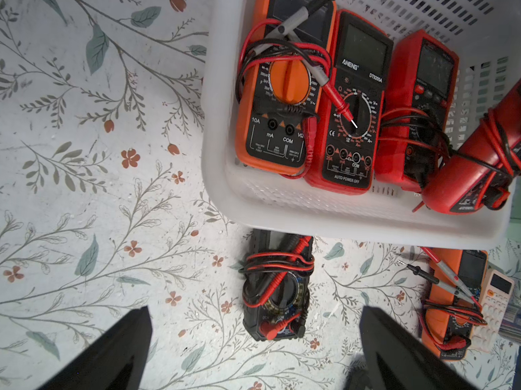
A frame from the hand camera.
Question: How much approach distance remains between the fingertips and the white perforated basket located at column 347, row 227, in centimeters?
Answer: 8.0 centimeters

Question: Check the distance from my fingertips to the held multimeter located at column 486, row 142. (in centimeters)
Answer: 24.1 centimeters

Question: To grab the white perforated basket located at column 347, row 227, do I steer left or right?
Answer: right

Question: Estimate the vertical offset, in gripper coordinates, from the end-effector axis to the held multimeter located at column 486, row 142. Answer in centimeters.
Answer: up: 3.8 centimeters

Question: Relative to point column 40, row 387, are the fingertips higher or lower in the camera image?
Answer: higher

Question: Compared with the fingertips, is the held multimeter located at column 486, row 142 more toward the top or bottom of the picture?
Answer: top

